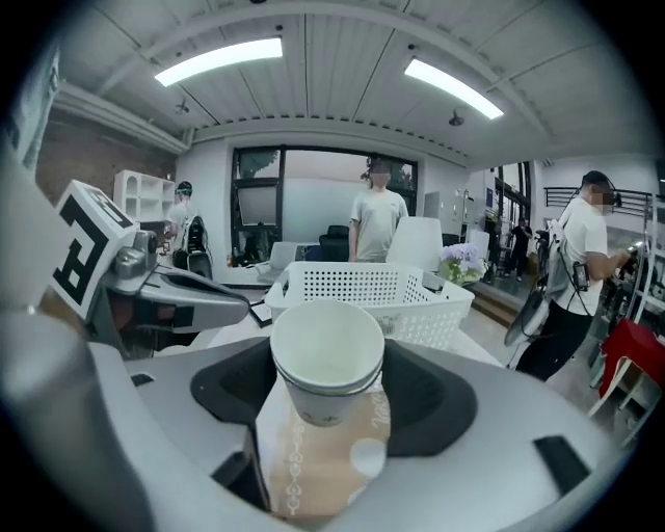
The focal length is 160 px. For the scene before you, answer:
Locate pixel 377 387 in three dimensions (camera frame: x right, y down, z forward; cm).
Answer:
(9.0, 24.5, 26.1)

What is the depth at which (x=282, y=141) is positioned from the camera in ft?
7.492

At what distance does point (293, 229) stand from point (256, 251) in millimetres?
857

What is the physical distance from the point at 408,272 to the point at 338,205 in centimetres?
258.6

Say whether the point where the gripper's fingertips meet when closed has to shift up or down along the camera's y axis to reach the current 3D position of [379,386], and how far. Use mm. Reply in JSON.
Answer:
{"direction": "down", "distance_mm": 190}

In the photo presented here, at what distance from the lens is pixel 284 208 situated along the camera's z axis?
2.700 meters

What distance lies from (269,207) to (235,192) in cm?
73.1

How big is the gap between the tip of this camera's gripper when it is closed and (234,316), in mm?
91

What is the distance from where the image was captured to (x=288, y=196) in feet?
8.724

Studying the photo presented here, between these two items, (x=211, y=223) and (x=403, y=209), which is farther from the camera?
(x=211, y=223)

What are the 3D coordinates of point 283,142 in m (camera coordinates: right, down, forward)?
(-0.877, -2.168, 2.323)

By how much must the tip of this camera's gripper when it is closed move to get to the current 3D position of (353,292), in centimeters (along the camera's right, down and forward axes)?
(7.0, 2.9, 34.8)

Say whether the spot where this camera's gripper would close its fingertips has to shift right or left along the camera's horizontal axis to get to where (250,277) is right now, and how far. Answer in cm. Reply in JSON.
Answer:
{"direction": "left", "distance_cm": 142.2}

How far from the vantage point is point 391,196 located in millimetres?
1306

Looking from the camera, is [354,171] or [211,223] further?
[354,171]

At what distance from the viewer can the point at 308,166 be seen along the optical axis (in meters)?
2.566

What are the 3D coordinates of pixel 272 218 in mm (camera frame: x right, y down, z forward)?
(-1101, -845, 2739)

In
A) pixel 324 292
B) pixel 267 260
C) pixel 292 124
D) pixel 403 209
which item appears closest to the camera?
pixel 324 292

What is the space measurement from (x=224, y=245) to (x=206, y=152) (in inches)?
68.68

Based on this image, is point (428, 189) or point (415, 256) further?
point (428, 189)

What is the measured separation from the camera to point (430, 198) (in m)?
2.363

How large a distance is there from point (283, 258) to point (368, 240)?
5.031 ft

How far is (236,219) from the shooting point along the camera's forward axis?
265.1 centimetres

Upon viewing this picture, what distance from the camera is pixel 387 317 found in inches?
8.24

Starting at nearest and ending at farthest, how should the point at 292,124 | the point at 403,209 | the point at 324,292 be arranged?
the point at 324,292, the point at 403,209, the point at 292,124

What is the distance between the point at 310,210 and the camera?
2.757 m

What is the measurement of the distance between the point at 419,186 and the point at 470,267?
10.043 feet
